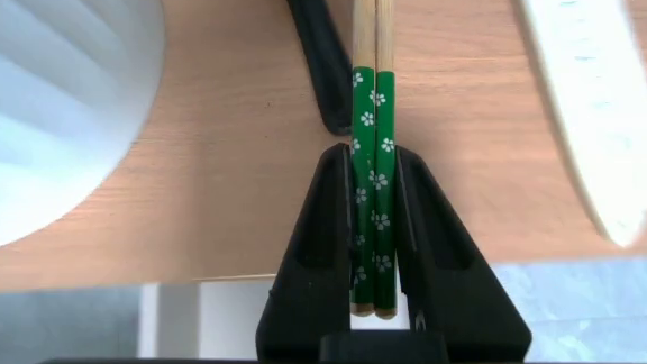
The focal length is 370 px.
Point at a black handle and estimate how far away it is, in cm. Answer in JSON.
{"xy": [311, 56], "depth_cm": 16.3}
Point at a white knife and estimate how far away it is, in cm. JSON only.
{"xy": [593, 111], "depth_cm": 16.6}
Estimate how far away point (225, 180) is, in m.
0.162
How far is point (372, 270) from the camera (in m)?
0.107
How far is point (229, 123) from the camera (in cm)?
16.3
